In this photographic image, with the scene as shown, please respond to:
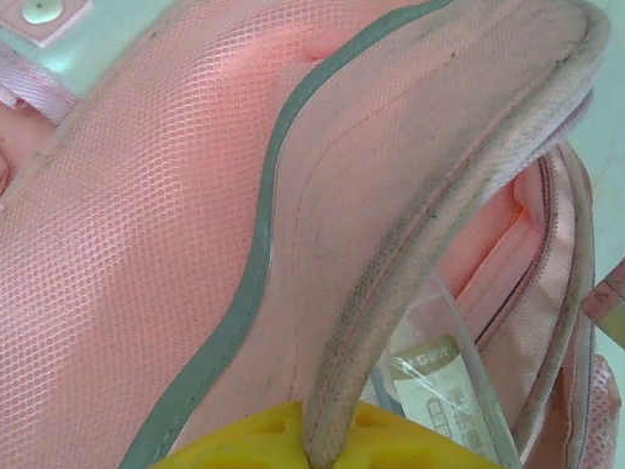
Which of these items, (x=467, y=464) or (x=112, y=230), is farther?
(x=112, y=230)

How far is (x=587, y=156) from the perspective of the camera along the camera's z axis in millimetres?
337

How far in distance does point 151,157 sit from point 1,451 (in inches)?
3.78

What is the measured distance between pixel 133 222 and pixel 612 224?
1.035ft

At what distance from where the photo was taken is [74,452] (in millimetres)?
140

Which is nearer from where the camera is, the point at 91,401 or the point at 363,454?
the point at 363,454

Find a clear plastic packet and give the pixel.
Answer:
(448, 383)

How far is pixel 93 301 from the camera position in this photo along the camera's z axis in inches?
5.77

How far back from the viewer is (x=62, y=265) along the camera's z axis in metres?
0.146

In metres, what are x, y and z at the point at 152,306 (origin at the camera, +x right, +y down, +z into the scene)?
(-0.049, 0.022, 0.147)

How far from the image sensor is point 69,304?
146 millimetres

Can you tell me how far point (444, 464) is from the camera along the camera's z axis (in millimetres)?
66

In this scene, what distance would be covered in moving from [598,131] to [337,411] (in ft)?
1.154

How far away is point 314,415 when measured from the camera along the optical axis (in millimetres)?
76

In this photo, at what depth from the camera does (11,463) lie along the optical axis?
0.450 ft

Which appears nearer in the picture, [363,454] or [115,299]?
[363,454]

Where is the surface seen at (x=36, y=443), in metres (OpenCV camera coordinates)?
(-0.081, 0.061, 0.139)

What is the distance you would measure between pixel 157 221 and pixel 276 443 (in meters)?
0.094
